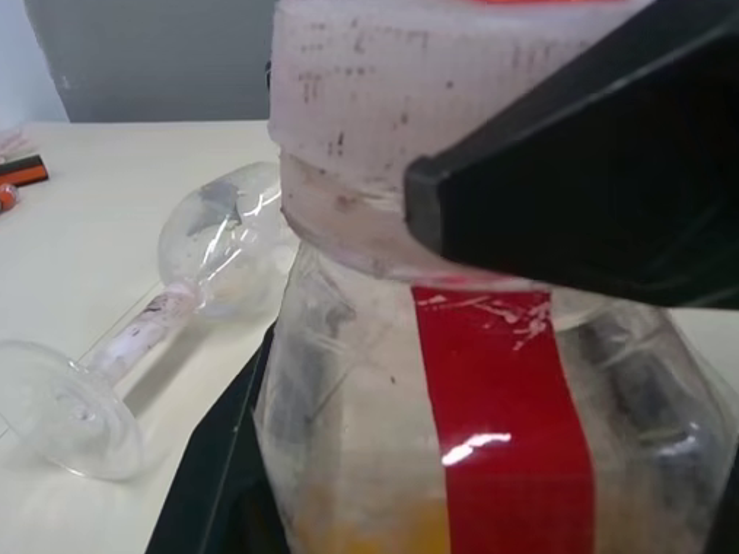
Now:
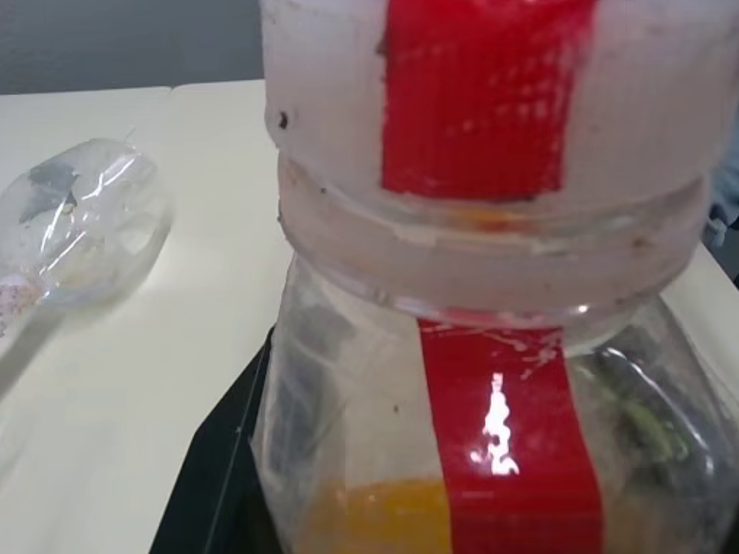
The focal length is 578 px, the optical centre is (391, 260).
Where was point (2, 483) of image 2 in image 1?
[149, 481]
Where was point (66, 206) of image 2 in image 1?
[229, 222]
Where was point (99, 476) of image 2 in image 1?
hidden
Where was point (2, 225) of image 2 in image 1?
[172, 236]
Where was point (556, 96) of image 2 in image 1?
moved
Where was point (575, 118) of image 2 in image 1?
moved
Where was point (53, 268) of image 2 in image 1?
[210, 281]
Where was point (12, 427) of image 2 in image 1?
[162, 428]
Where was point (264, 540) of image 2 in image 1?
on the gripper
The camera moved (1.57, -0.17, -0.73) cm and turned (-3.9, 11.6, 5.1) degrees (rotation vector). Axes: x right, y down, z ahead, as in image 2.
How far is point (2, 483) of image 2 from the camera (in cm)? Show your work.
Match in image 1: (149, 481)
Lens distortion: too large to triangulate
Depth ≈ 21.5 cm
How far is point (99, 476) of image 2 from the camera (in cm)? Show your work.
Match in image 1: hidden, so can't triangulate
Depth ≈ 21.6 cm
